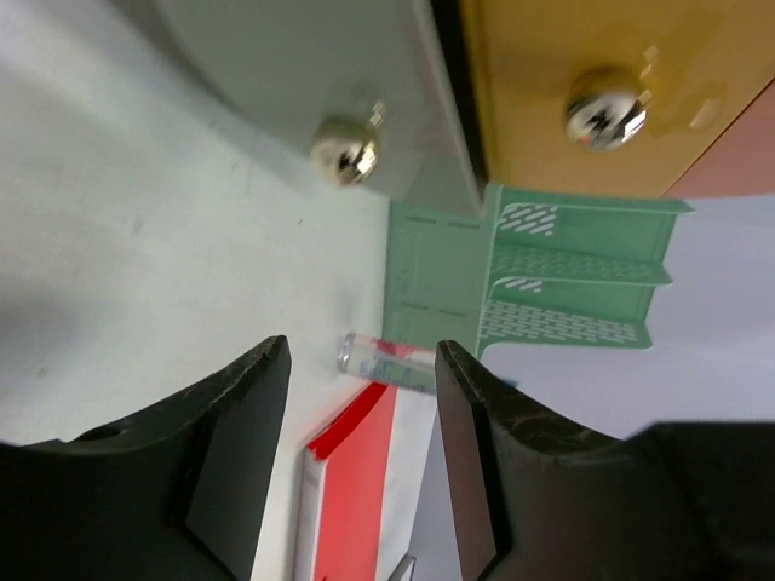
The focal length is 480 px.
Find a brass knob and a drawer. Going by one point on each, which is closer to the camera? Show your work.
Brass knob: at (345, 150), depth ≈ 15.1 cm
Drawer: at (695, 59), depth ≈ 12.4 cm
Depths: 12.4 < 15.1
Answer: drawer
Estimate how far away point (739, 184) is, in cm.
18.8
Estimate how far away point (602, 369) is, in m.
0.885
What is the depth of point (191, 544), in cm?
7.6
